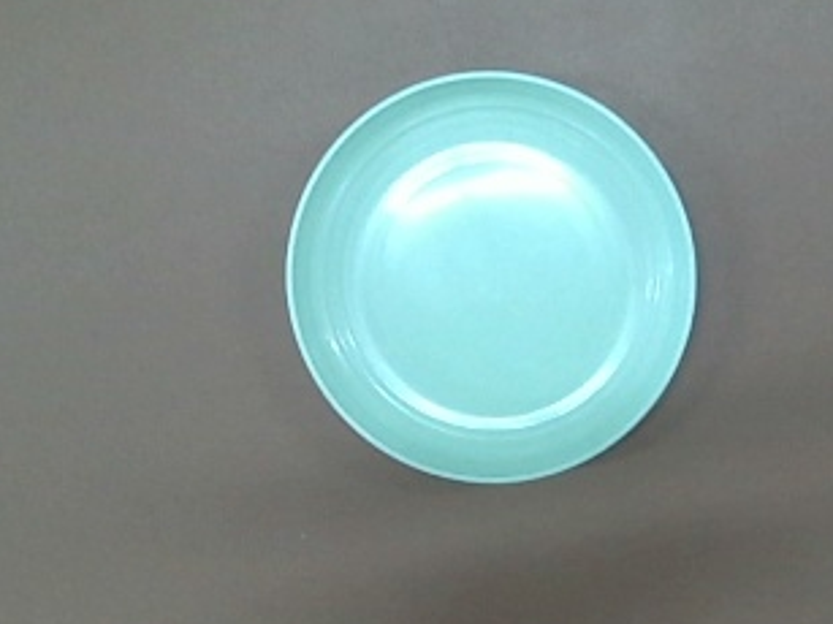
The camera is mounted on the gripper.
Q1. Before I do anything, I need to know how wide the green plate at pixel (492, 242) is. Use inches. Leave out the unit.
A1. 7.7

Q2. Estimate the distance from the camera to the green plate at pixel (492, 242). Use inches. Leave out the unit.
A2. 20.6

